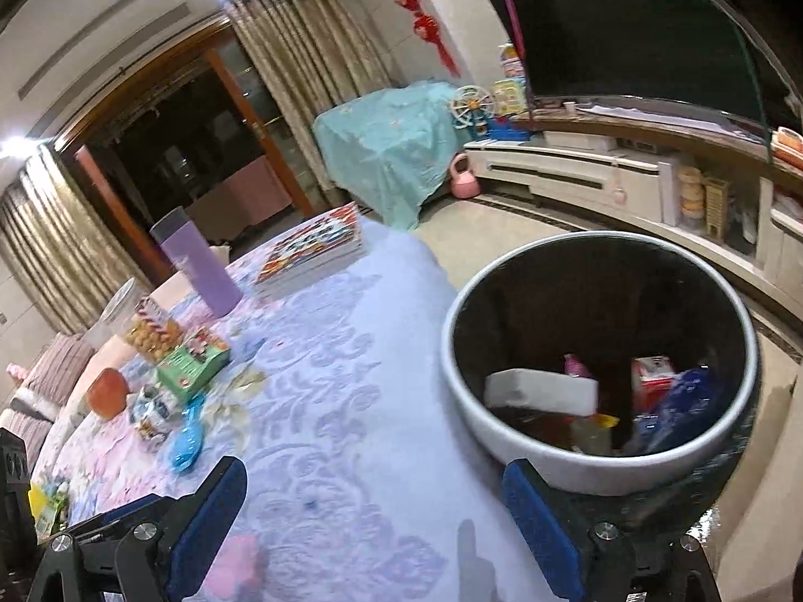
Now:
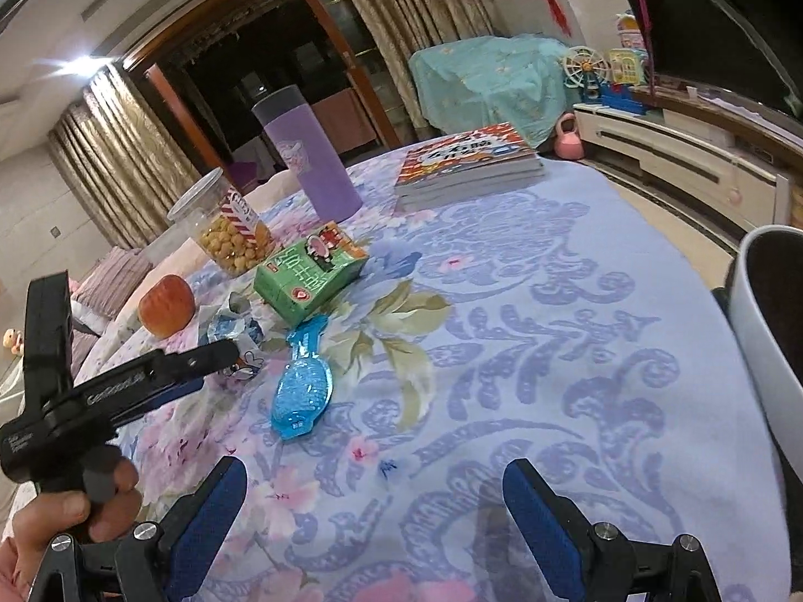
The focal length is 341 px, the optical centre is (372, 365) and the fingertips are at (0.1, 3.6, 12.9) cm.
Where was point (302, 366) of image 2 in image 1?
[187, 429]
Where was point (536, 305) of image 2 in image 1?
[311, 369]
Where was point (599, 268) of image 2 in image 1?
[356, 333]
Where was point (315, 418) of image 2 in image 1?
[193, 458]
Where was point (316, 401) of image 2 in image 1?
[192, 448]
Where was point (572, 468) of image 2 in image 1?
[312, 467]
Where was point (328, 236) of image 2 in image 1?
[203, 336]
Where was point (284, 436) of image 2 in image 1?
[177, 471]
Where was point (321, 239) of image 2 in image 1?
[197, 340]
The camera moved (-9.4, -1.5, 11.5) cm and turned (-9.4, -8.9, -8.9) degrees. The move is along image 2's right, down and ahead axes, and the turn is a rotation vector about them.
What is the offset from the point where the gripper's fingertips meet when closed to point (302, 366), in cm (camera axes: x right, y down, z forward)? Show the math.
Match in image 1: (187, 429)
Lens distortion: too large to triangulate
Depth by eye ≈ 21.3 cm
Right of the camera = (x − centre x) × depth ÷ focal length = (302 − 372) × 21.3 ÷ 341 = -4.4 cm
Down from the camera = (y − centre y) × depth ÷ focal length = (366 − 365) × 21.3 ÷ 341 = 0.1 cm
From the fingertips = (right, down, depth) − fingertips = (-4.4, 0.1, 21.3) − (0.1, 3.6, 12.9) = (-4.5, -3.5, 8.4) cm
Between the fingers? no
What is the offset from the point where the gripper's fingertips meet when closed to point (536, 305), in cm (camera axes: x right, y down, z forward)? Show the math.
Match in image 1: (311, 369)
Lens distortion: too large to triangulate
Depth by eye ≈ 17.3 cm
Right of the camera ≈ 9.2 cm
Down from the camera ≈ -3.4 cm
From the fingertips = (right, down, depth) − fingertips = (9.2, -3.4, 17.3) − (0.1, 3.6, 12.9) = (9.1, -7.0, 4.4) cm
Between the fingers? no
